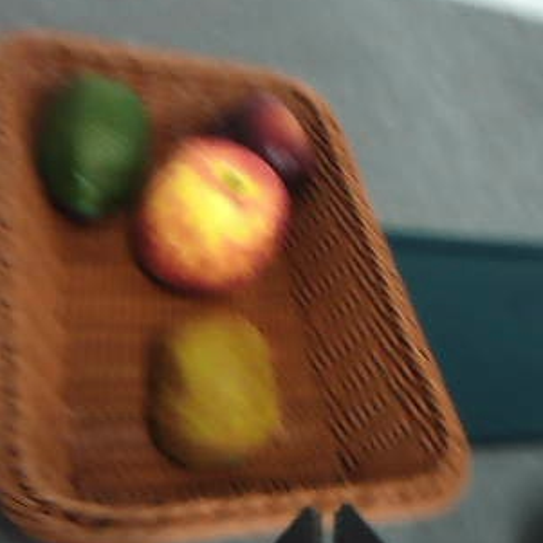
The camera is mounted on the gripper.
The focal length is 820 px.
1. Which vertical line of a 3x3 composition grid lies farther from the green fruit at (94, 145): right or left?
Right.
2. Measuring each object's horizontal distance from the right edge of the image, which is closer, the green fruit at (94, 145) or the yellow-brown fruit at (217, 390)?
The yellow-brown fruit.
